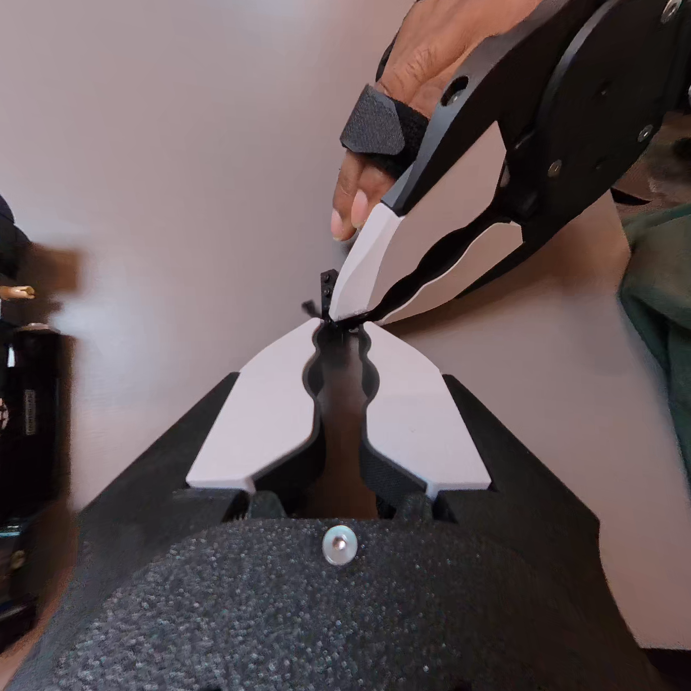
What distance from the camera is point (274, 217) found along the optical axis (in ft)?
0.537

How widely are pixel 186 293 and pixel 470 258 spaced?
0.447ft

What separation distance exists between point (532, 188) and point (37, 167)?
22.6 centimetres

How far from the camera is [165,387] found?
131 millimetres

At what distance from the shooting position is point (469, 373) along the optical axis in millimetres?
171

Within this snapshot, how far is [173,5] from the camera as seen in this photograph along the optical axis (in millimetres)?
180

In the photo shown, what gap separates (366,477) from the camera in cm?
7.5

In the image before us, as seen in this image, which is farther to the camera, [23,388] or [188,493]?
[23,388]

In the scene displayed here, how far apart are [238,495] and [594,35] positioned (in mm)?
151

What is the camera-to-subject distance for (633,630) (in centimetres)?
15.8

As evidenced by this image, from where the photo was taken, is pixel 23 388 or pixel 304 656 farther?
pixel 23 388

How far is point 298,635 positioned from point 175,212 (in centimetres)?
17.5

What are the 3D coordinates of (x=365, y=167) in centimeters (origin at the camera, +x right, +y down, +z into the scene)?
(0.8, -7.2, 11.7)

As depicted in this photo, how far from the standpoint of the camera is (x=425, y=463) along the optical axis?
0.067m

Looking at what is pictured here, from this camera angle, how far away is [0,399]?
3.90 inches

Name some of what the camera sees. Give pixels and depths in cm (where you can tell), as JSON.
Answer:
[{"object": "pale table", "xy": [168, 149], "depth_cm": 15.7}, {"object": "green sleeve", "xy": [662, 317]}]

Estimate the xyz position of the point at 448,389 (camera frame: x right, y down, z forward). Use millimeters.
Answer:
(31, 13, 89)

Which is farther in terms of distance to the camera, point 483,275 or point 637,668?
point 483,275
